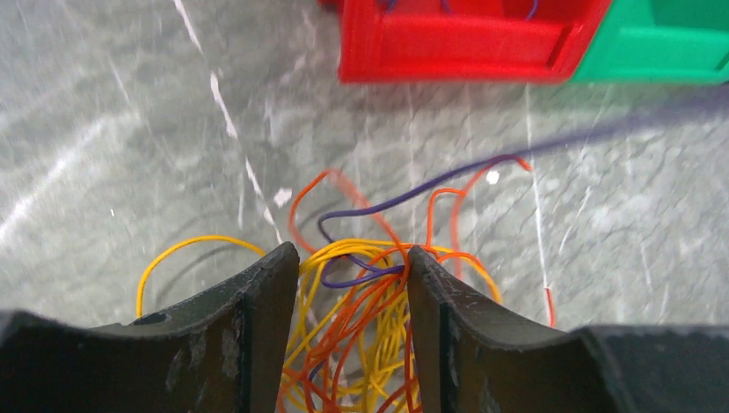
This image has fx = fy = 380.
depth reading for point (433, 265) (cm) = 11.8
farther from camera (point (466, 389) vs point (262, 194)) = point (262, 194)
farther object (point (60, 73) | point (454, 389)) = point (60, 73)
